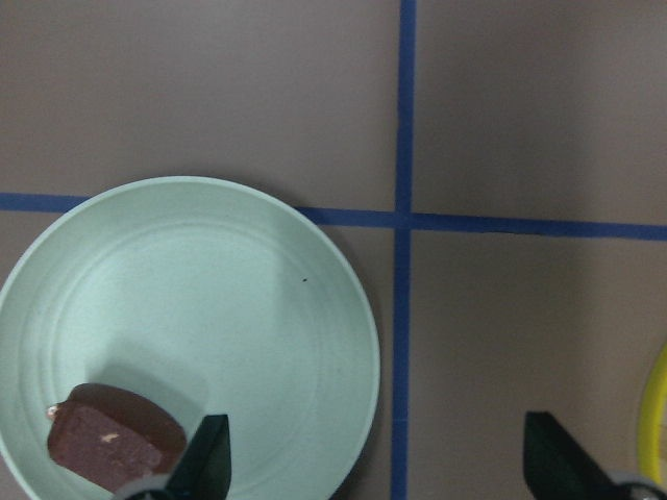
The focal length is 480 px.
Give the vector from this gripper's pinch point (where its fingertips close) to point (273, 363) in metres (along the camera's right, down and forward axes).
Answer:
(-0.049, 0.007, 0.116)

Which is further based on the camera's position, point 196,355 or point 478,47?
point 478,47

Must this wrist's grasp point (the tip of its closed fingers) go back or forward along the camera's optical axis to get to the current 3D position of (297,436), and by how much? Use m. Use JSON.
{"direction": "forward", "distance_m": 0.115}

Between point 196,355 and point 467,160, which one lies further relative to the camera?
point 467,160

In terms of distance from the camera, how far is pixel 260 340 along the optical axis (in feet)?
0.905

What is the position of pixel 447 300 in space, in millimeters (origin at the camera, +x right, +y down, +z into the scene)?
(66, 31, 289)

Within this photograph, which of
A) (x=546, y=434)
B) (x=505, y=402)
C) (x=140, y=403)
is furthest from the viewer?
(x=505, y=402)

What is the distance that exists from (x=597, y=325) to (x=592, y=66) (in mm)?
162

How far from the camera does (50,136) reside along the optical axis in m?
0.272

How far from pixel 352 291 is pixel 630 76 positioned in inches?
8.85

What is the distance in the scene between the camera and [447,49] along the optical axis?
294 mm

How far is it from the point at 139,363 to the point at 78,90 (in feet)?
0.522

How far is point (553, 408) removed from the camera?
29.2 cm

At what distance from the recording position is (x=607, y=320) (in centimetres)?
29.7

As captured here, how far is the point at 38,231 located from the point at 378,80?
0.215 m

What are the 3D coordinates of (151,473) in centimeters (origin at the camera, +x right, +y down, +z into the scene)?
(-9.2, 11.1, 23.7)

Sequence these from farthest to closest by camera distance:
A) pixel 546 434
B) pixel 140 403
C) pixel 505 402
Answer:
pixel 505 402
pixel 140 403
pixel 546 434

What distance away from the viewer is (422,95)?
0.959 ft

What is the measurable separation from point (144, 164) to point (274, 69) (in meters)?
0.094

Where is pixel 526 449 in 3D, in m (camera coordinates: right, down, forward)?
(0.057, 0.060, 0.145)

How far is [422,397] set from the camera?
0.285m

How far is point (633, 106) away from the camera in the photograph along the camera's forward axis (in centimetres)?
30.3

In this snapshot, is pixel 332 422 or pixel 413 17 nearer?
pixel 332 422

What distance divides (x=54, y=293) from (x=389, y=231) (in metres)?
0.189

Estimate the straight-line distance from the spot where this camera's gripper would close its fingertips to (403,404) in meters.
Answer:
0.131

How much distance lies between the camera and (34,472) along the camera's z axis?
246 mm

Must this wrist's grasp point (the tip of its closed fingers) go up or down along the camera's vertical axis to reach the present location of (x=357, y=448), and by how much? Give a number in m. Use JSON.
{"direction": "down", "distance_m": 0.047}
